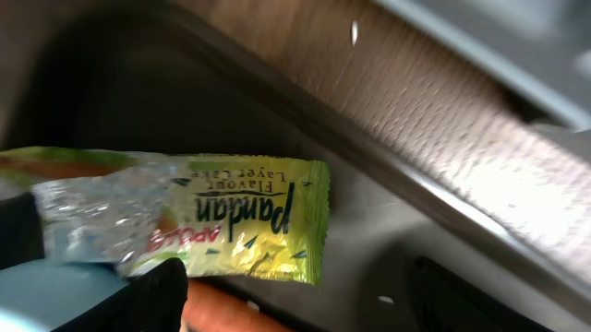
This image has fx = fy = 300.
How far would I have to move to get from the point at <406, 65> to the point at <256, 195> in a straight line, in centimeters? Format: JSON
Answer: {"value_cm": 7.8}
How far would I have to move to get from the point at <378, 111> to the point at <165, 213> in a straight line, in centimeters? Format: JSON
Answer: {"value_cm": 9.3}
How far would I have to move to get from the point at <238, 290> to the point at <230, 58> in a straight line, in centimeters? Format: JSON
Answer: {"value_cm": 10.9}
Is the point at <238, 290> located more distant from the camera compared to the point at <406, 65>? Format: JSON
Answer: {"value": true}
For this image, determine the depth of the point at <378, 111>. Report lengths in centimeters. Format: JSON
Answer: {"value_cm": 12.4}
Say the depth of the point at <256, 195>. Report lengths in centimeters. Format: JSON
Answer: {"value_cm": 11.4}
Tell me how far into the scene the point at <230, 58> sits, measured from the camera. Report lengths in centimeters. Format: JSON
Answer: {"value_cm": 12.3}
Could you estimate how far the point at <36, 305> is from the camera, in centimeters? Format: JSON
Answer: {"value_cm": 10.4}
